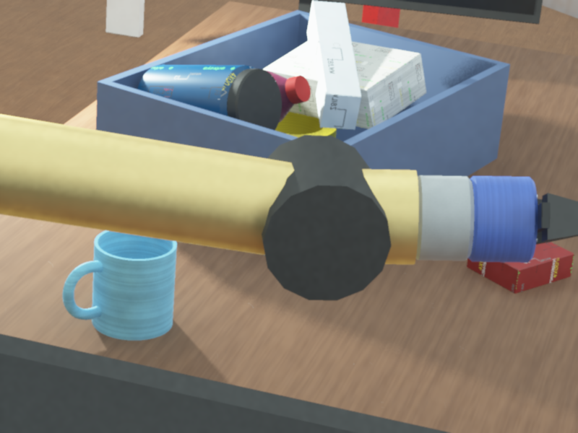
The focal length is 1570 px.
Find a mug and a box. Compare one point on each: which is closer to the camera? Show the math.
Mug: pixel (128, 286), depth ≈ 138.6 cm
Box: pixel (334, 66), depth ≈ 176.7 cm
Comparison: 138.6 < 176.7
Closer: mug
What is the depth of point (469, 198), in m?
1.14
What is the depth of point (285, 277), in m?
1.13
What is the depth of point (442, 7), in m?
2.07
